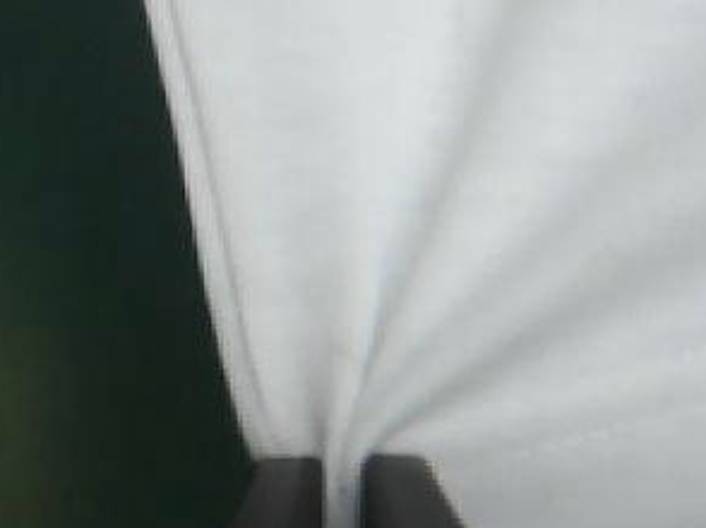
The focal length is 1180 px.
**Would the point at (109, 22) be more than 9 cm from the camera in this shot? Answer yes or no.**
Yes

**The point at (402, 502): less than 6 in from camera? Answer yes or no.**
Yes

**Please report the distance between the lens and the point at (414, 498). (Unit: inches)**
4.1 in

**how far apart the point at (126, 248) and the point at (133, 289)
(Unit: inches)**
0.3 in

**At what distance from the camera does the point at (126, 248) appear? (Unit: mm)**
199 mm

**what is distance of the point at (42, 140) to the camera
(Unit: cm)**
20.0 cm

